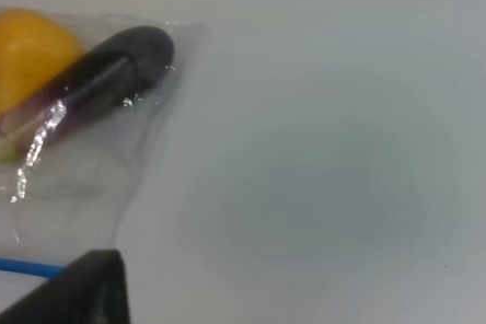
After going 8 in forward, am I still short of the pear near [27, 59]? Return JSON. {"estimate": true}
Relative to the gripper, how far over to the left or right is the pear near [27, 59] (inches)? Return JSON. Use signs: + is right. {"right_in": -8.3}
